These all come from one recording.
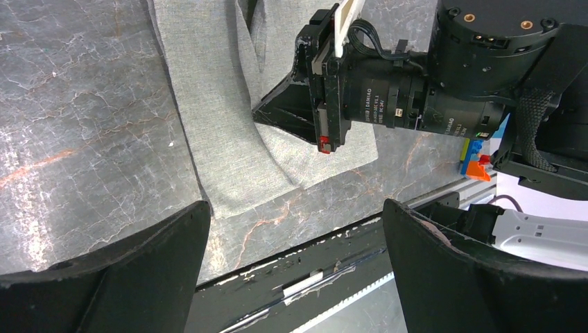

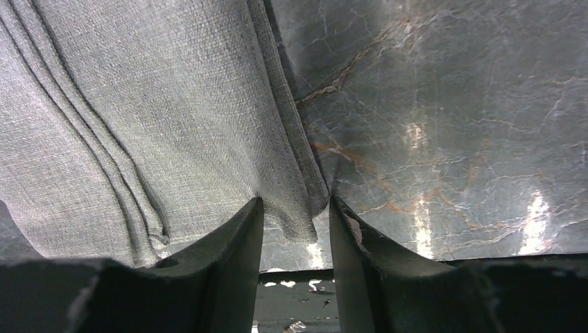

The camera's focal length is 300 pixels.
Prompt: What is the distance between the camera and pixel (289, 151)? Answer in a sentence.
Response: That's 5.1 in.

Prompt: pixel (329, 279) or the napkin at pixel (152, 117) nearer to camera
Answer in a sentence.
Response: The nearer one is the napkin at pixel (152, 117).

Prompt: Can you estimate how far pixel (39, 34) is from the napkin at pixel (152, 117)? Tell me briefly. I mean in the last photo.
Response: Straight line: 2.0 in.

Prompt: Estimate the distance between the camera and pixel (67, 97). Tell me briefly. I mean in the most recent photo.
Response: Approximately 5.1 in.

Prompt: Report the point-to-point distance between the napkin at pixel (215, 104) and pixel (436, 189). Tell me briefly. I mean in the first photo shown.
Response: Just about 18.9 in.

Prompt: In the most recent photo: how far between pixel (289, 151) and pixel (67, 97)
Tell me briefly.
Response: Roughly 4.0 in in a straight line.

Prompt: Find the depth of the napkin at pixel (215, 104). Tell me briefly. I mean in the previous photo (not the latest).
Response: 12.7 in.

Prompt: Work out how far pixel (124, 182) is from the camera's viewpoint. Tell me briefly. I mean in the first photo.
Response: Roughly 11.1 in.

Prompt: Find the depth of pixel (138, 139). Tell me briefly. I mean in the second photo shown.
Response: 5.5 in or so.

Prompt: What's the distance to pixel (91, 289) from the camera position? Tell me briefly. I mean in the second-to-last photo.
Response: Approximately 2.5 in.

